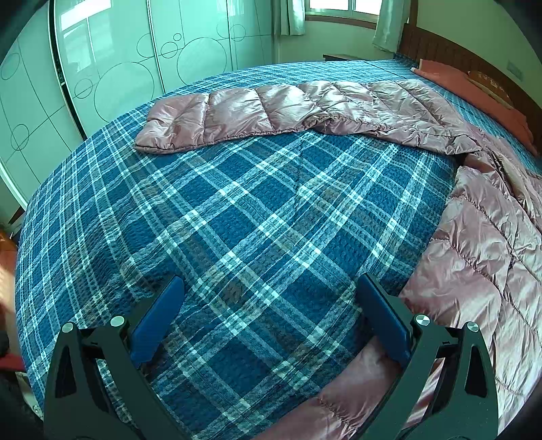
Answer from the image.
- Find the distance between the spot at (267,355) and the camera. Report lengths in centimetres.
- around 8.8 cm
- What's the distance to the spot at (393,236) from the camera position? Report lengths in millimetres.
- around 129 mm
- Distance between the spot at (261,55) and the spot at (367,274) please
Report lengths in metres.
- around 2.447 m
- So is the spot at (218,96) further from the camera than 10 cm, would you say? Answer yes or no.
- yes
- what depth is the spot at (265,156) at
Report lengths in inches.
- around 6.9 in
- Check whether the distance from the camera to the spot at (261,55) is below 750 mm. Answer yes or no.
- no
